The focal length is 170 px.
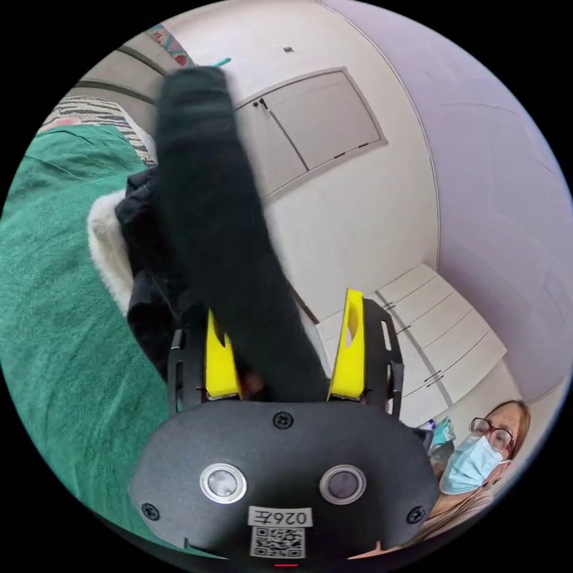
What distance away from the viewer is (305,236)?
7.068ft

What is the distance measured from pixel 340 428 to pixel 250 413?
0.101 ft

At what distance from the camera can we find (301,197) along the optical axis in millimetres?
1859

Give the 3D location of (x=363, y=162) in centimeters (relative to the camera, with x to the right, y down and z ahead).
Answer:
(93.9, -162.9, 163.3)

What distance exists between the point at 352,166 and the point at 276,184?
0.986 metres

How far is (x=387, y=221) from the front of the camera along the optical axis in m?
2.142

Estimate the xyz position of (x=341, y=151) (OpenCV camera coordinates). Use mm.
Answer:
(628, -1674, 1548)

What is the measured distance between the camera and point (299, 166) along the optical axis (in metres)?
1.627

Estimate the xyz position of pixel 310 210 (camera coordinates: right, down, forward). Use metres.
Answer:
(0.278, -1.020, 1.971)

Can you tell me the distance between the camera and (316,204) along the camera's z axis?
192.7 cm

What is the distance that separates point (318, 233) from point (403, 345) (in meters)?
2.017

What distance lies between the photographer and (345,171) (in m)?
1.698

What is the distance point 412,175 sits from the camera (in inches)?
66.90

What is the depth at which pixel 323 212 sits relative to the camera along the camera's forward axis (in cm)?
199.6

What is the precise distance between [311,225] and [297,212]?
0.264 metres

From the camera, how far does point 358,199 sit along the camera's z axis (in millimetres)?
1934

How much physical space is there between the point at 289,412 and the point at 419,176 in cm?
311.6

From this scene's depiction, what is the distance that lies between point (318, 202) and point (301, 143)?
2.469ft
